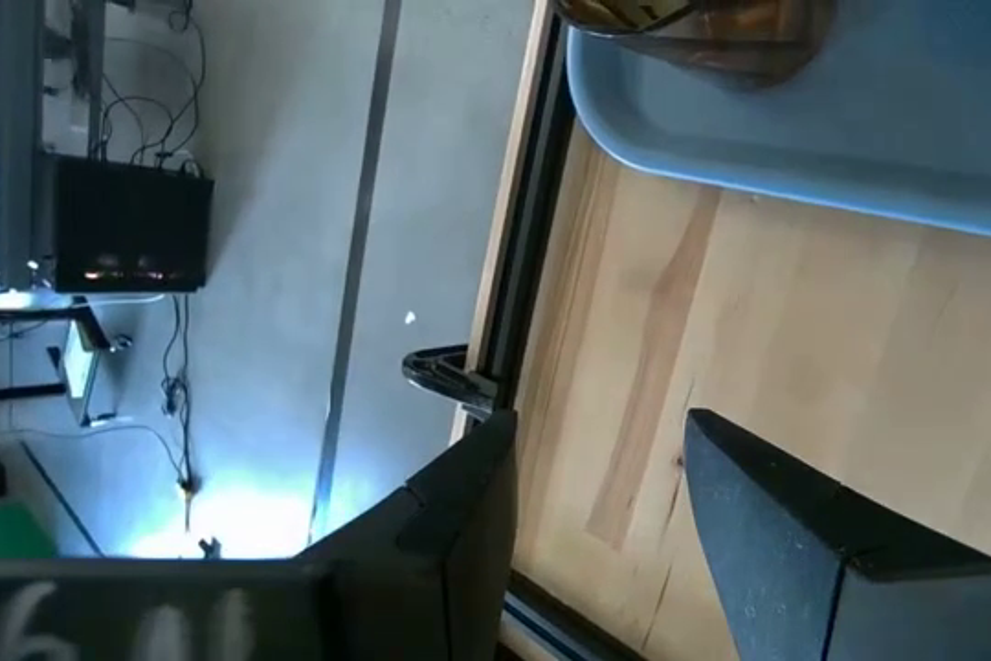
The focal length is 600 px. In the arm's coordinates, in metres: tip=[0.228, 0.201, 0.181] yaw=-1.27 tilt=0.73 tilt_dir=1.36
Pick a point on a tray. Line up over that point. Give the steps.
Tray: at (951, 122)
Going straight down, the gripper lands at: (849, 372)
Offset right in the picture ~ 0.038 m
Offset up in the picture ~ 0.099 m
Picture right, in the arm's axes = (cos(yaw), sin(yaw)) = (cos(-1.27), sin(-1.27)) = (0.296, -0.955)
Picture up, in the arm's axes = (-sin(yaw), cos(yaw)) = (0.955, 0.296)
Move = offset right * picture right + offset up * picture up = 0.038 * (0.296, -0.955) + 0.099 * (0.955, 0.296) = (0.106, -0.007) m
Goal = tip + move = (0.228, 0.201) + (0.106, -0.007) = (0.334, 0.194) m
Distance to move = sqrt(0.106**2 + (-0.007)**2) = 0.106 m
Lined up already (within 0.02 m)? 0.106 >= 0.02, so no
